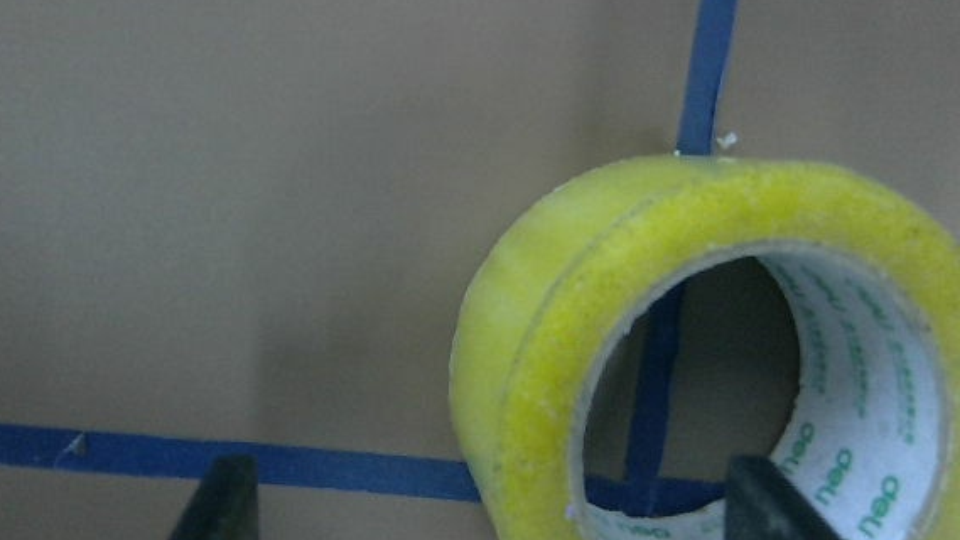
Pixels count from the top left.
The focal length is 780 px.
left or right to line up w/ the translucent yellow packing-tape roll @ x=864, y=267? right
